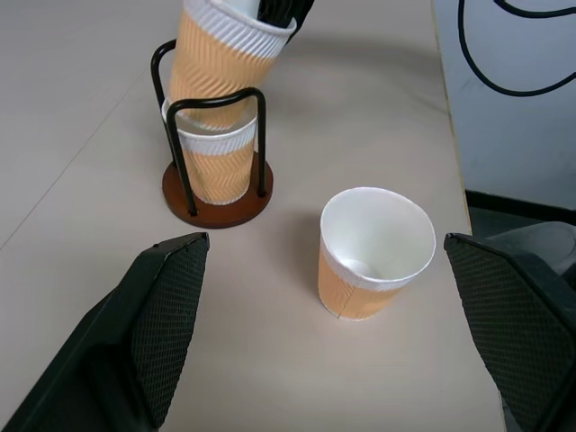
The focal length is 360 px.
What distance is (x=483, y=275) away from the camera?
84 mm

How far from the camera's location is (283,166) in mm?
357

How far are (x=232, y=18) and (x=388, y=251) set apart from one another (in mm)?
184

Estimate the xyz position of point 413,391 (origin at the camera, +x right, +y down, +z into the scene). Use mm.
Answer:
(85, 119, 239)

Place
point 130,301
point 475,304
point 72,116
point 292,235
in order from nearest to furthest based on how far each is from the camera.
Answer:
point 130,301 < point 475,304 < point 292,235 < point 72,116

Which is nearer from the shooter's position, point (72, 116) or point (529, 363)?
point (529, 363)

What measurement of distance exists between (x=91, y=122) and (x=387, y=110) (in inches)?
13.14

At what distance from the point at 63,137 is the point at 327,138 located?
0.904 feet

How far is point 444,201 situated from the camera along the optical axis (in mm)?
344

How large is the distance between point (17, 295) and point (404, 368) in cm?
28.7

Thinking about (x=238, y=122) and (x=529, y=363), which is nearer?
(x=529, y=363)

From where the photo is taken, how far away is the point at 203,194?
0.30 meters

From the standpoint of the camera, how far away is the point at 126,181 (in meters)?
0.33

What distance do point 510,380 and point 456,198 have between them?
30.3cm

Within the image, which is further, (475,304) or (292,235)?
(292,235)

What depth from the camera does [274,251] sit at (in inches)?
11.68

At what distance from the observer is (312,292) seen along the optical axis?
0.28 m

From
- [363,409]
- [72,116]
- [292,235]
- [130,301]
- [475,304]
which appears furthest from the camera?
[72,116]

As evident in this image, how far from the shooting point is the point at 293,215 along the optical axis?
0.32m

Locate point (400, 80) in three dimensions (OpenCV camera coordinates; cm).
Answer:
(14.7, -17.8, 46.0)

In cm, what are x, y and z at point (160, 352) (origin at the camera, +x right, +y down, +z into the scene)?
(-2.5, 2.7, 7.0)

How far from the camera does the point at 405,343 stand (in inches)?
10.14

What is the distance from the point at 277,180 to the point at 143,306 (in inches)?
11.32
